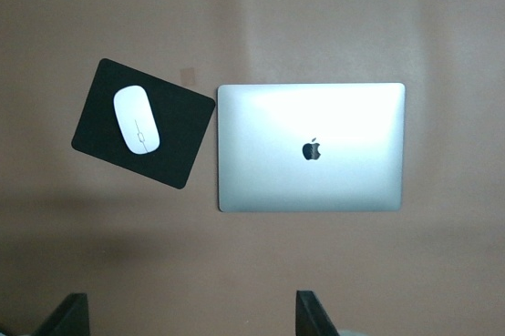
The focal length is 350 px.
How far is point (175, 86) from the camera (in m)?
0.586
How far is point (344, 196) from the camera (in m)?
0.588
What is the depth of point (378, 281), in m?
0.606
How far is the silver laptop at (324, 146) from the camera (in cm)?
57.6
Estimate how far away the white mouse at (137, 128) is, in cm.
56.8
